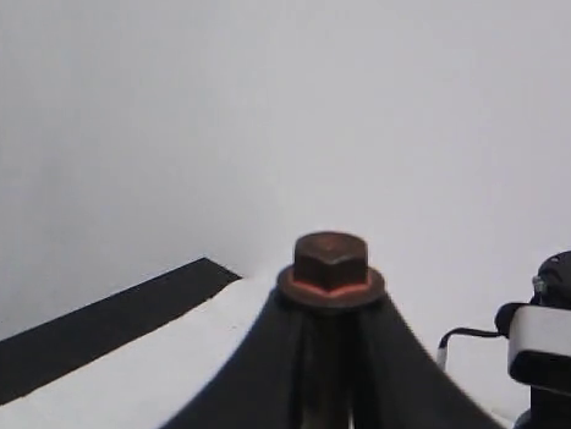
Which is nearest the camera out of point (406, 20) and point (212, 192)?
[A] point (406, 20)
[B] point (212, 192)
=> [A]
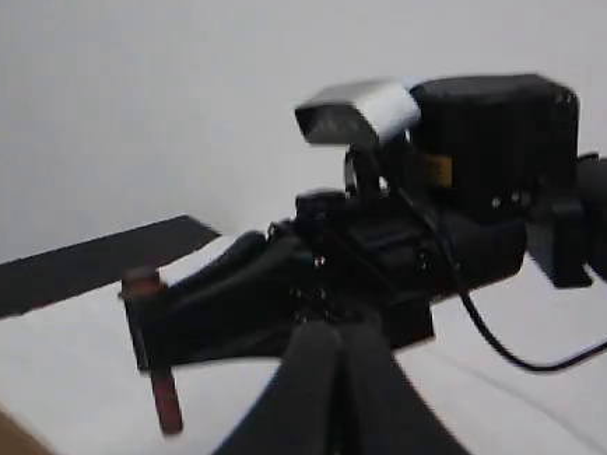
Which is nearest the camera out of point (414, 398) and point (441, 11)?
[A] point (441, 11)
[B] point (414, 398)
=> [B]
